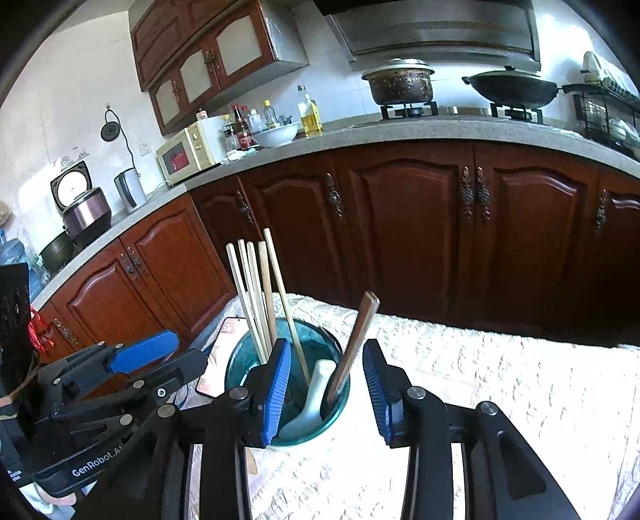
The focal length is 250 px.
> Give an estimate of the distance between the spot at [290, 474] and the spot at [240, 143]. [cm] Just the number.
128.4
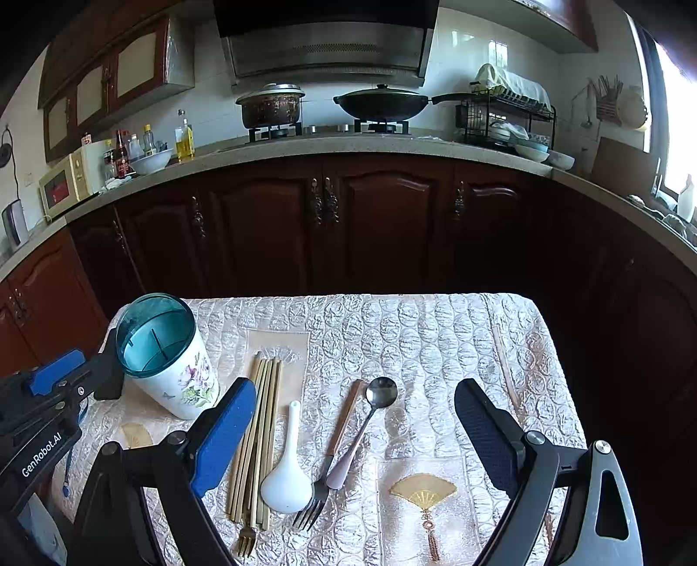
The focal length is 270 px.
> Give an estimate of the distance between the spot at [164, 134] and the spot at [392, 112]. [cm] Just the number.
114.5
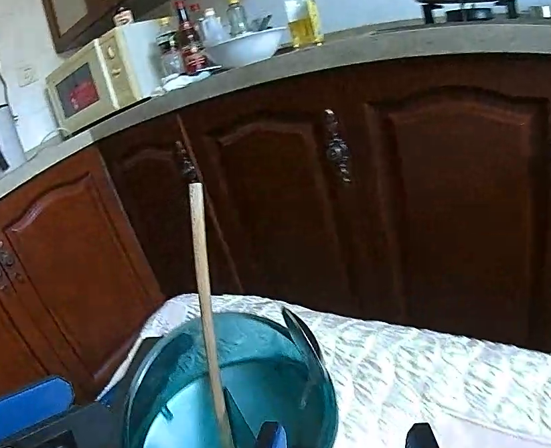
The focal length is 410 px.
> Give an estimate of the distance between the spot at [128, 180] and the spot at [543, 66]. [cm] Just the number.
105.4
